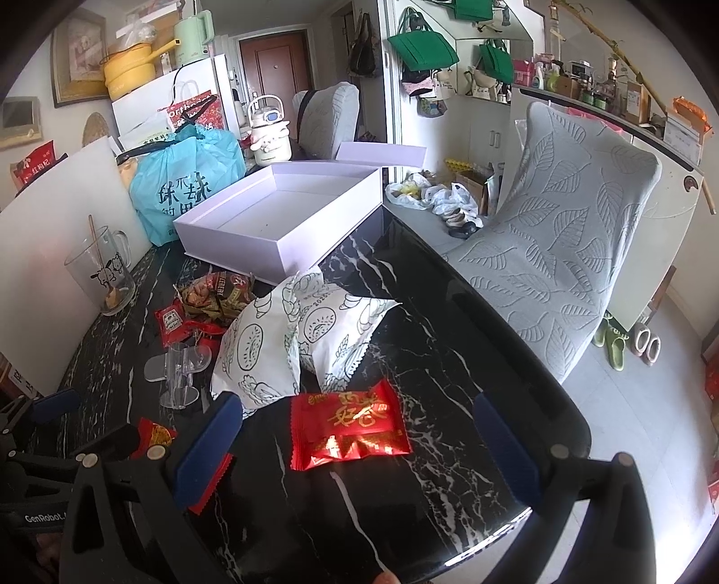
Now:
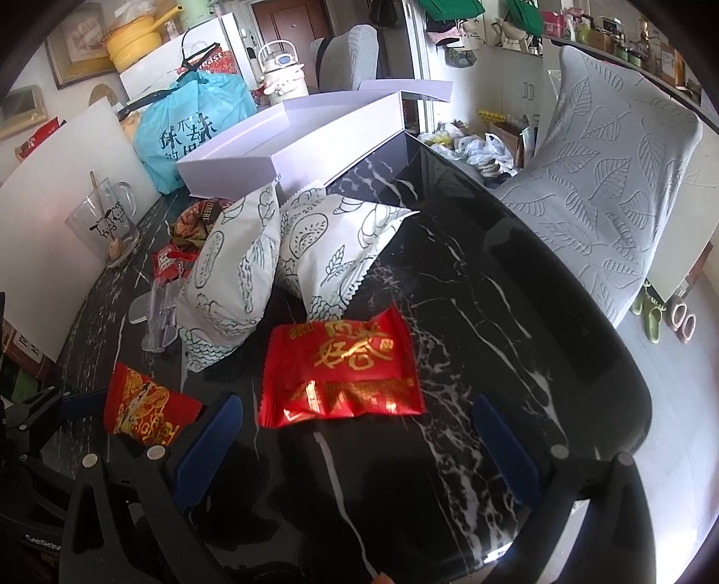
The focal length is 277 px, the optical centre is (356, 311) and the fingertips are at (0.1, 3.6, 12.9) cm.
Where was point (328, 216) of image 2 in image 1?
[335, 311]
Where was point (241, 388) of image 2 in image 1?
[268, 441]
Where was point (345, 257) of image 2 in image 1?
[349, 343]
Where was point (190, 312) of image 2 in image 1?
[228, 384]
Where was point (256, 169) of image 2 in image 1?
[262, 250]
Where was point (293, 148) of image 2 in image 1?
[294, 234]
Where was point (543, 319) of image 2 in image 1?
[495, 380]
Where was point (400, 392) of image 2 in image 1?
[393, 439]
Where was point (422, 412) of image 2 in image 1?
[410, 452]
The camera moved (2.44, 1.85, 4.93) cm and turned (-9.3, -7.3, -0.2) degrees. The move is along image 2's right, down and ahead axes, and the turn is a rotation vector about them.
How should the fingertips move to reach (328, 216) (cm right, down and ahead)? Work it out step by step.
In image 1: (335, 311)
Lens distortion: small
Corrected for the turn = (335, 311) rotated by (9.3, 7.3, 0.2) degrees = (370, 266)
Parallax in y = 266 - 216 = 50 px
Pixels from centre = 266 - 311 = -45 px
Depth = (focal length * move down - pixels from centre * move ahead) / parallax = (277 * 1.85 - (-45) * 4.93) / 50 = (512.45 - (-221.85)) / 50 = 734.3 / 50 = 14.7 cm
Right of the camera ~ -1.6 cm
Down from the camera ~ -5.3 cm
Offset = (right, down, depth) - fingertips = (-1.6, -5.3, 14.7) - (0.1, 3.6, 12.9) = (-1.7, -8.9, 1.8) cm
Would closing now pinch that exact spot? no
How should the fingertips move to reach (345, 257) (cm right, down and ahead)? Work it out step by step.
In image 1: (349, 343)
Lens distortion: small
Corrected for the turn = (349, 343) rotated by (9.3, 7.3, 0.2) degrees = (384, 298)
Parallax in y = 298 - 257 = 41 px
Pixels from centre = 298 - 311 = -13 px
Depth = (focal length * move down - pixels from centre * move ahead) / parallax = (277 * 1.85 - (-13) * 4.93) / 41 = (512.45 - (-64.09)) / 41 = 576.54 / 41 = 14.1 cm
Right of the camera = (x - centre x) * depth / focal length = (345 - 356) * 14.1 / 277 = -0.6 cm
Down from the camera = (y - centre y) * depth / focal length = (257 - 311) * 14.1 / 277 = -2.7 cm
Offset = (right, down, depth) - fingertips = (-0.6, -2.7, 14.1) - (0.1, 3.6, 12.9) = (-0.7, -6.3, 1.2) cm
Would closing now pinch that exact spot? no
